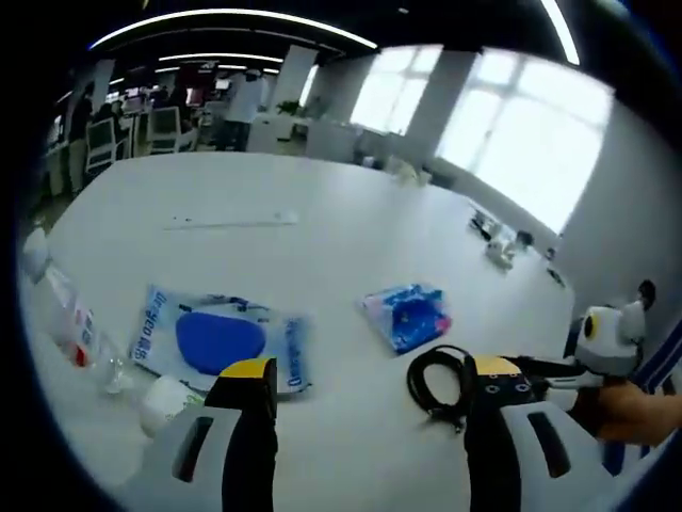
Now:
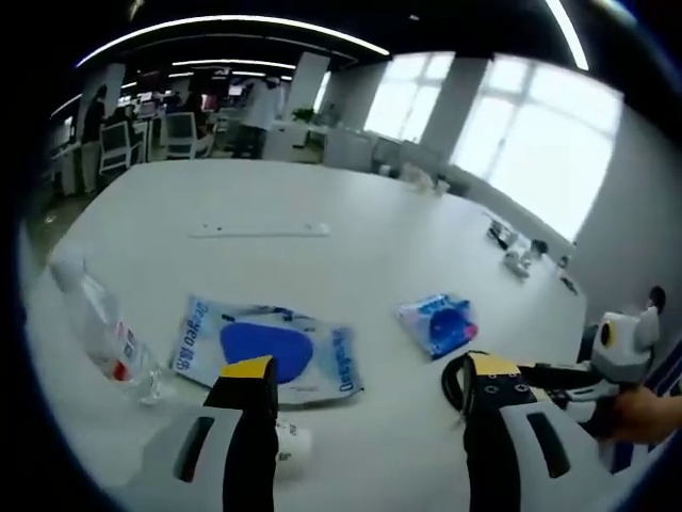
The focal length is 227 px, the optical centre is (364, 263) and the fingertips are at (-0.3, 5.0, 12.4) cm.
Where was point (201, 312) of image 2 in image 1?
[159, 302]
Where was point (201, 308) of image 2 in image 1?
[160, 298]
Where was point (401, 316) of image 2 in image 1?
[365, 307]
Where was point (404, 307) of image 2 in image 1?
[370, 298]
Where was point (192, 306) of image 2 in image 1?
[151, 296]
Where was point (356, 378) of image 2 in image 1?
[305, 372]
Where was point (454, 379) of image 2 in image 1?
[421, 375]
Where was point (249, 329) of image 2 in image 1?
[204, 319]
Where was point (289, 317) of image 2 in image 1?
[243, 307]
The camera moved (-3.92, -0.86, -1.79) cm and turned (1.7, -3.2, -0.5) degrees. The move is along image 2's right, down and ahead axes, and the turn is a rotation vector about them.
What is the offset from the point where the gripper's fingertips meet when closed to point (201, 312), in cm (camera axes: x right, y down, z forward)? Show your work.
In image 1: (159, 302)
Lens distortion: too large to triangulate
Depth by eye ≈ 21.5 cm
Right of the camera ≈ -19.5 cm
Down from the camera ≈ 5.8 cm
Offset = (right, down, depth) - fingertips = (-19.5, 5.8, 21.5) - (-0.3, 5.0, 12.4) = (-19.2, 0.8, 9.1) cm
If I closed now, would that point be between the fingertips? no
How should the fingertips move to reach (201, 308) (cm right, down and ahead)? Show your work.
In image 1: (160, 298)
Lens distortion: too large to triangulate
Depth by eye ≈ 21.8 cm
Right of the camera ≈ -19.6 cm
Down from the camera ≈ 5.5 cm
Offset = (right, down, depth) - fingertips = (-19.6, 5.5, 21.8) - (-0.3, 5.0, 12.4) = (-19.3, 0.5, 9.4) cm
If I closed now, would that point be between the fingertips? no
